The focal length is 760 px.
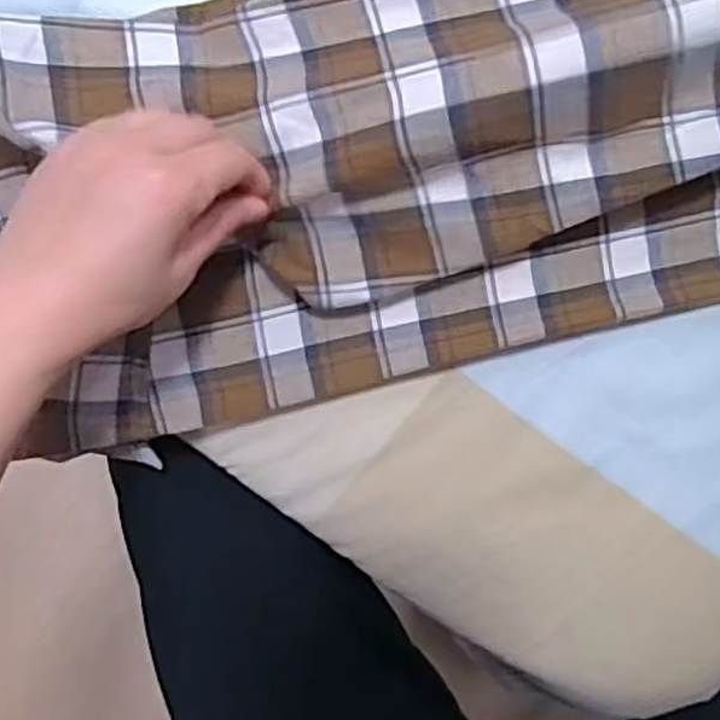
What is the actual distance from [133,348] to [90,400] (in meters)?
0.038

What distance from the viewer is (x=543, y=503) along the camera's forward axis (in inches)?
17.30

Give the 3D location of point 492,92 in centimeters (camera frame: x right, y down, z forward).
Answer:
(6.4, -12.7, 34.6)

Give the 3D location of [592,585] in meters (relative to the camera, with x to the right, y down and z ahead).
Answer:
(0.138, 0.129, 0.446)

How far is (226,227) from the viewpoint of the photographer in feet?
1.207

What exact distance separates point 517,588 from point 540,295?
17.6 centimetres

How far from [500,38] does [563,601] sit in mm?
317

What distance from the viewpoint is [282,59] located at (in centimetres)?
40.1

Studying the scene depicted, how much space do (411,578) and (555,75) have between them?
11.94 inches

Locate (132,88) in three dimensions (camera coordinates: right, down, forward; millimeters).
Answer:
(-117, -145, 403)

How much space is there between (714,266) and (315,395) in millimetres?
238

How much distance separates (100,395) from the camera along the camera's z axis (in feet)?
1.482

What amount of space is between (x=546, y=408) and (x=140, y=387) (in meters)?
0.234

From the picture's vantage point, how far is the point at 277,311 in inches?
17.55

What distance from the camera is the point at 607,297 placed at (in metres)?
0.416

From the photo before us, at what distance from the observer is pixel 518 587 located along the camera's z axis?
0.458 meters

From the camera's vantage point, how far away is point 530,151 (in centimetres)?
38.3

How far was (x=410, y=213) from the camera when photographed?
1.310 ft
